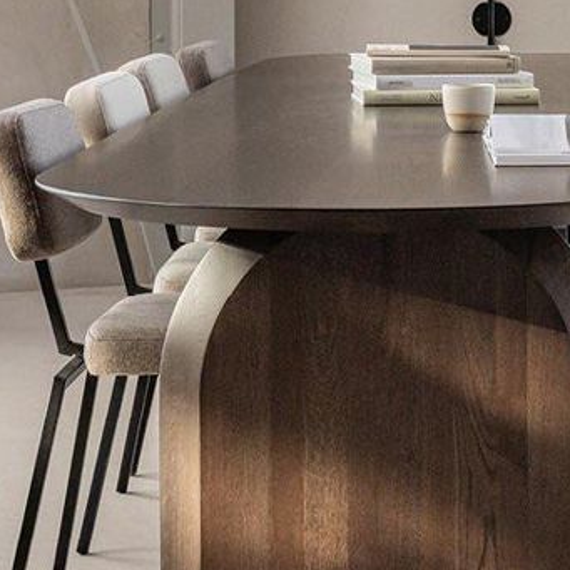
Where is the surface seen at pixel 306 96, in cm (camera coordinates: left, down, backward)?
(-4, -37, -371)

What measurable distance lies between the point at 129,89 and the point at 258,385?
0.99 m

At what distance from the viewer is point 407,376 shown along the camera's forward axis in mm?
2593

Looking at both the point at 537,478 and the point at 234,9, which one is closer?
the point at 537,478

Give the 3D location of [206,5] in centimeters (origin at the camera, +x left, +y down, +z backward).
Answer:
(25, -90, -609)

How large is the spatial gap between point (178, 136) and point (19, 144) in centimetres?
29

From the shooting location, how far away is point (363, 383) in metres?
2.60

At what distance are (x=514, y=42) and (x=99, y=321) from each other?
10.9ft

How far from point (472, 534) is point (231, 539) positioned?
1.09 ft

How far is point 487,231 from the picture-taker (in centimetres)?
253

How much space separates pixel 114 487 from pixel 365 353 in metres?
1.41

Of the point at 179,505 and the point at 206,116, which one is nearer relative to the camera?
the point at 179,505

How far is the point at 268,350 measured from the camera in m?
2.59

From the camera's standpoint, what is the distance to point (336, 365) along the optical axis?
2.59 metres

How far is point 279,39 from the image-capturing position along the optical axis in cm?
628

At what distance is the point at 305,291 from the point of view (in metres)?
2.57

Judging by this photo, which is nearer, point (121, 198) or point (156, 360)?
point (121, 198)

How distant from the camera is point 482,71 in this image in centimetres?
376

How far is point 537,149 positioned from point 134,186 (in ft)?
1.92

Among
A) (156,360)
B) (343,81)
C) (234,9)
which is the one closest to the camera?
(156,360)

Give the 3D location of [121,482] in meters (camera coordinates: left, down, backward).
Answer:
(0.33, 0.40, -3.85)

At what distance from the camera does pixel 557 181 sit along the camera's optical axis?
247 cm

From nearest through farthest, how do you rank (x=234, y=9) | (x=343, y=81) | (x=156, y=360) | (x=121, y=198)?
(x=121, y=198), (x=156, y=360), (x=343, y=81), (x=234, y=9)
